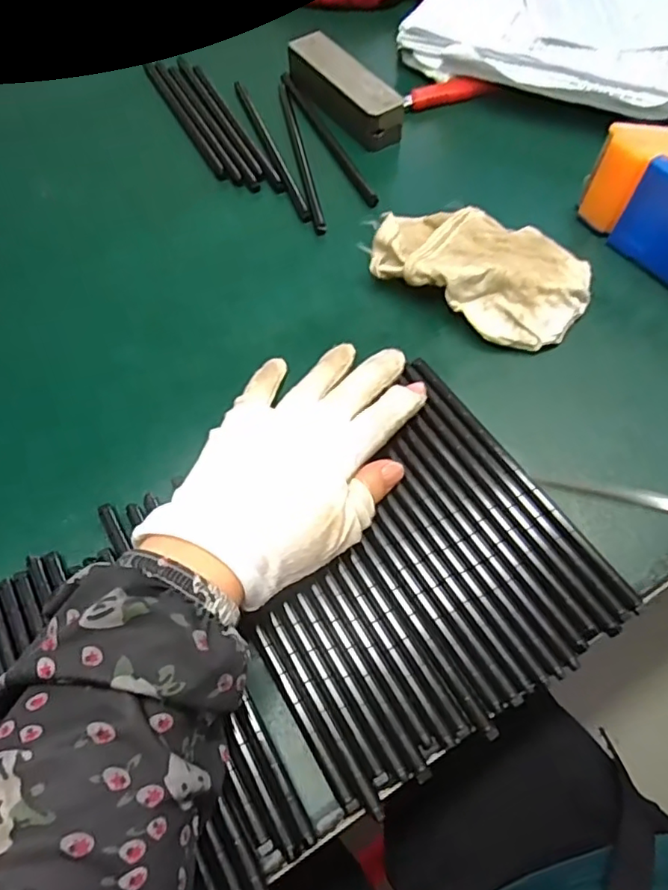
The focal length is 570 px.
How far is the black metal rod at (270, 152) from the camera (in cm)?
43.8
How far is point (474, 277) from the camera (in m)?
0.343
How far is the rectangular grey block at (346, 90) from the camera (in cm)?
45.1
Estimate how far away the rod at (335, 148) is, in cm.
44.3
